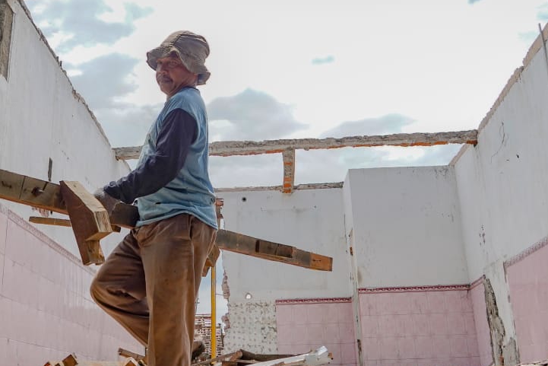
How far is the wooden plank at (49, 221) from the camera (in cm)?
391.0
